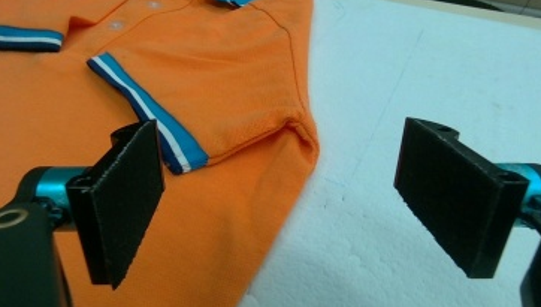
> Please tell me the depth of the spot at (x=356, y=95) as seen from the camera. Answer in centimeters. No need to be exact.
22 cm
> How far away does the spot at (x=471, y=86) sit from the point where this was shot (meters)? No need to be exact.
0.23 m
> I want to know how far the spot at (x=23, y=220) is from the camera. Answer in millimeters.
60 mm
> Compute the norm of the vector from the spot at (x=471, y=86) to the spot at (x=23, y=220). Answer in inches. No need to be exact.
10 in
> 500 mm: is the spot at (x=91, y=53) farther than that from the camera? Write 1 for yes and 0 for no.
0
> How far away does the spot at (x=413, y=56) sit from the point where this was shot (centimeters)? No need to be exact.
26 cm
